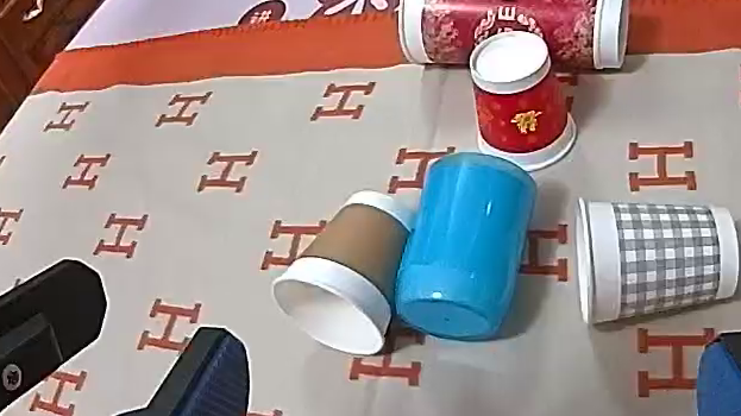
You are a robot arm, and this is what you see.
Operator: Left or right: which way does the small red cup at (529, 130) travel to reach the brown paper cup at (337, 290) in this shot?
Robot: left
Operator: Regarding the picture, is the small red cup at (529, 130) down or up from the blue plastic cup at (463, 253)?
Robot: up
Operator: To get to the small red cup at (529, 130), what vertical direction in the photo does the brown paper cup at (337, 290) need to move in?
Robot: up
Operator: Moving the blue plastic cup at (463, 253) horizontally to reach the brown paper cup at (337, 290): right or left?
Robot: left
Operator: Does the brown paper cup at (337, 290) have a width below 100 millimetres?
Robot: yep
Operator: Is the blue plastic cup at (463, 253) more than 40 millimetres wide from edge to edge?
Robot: yep
